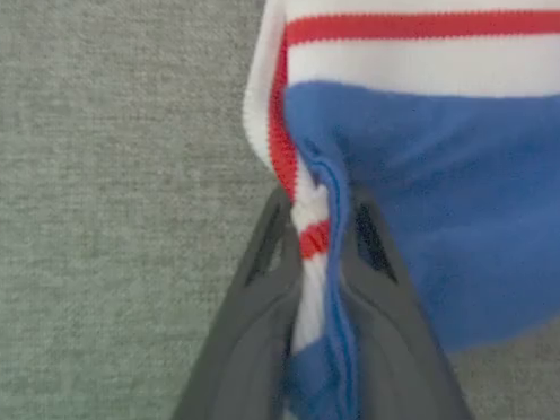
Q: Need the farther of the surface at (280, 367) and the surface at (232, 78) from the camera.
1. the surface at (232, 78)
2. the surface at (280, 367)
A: 1
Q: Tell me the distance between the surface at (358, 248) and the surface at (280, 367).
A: 2.4 centimetres
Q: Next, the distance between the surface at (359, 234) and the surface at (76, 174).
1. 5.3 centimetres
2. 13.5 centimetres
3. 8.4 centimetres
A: 1
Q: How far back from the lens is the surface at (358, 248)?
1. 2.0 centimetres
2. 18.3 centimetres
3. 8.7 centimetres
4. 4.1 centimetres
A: 3
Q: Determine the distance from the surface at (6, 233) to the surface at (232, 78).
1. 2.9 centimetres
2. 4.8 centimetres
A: 2
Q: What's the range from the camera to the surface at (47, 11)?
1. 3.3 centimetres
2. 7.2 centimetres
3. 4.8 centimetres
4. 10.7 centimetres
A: 4
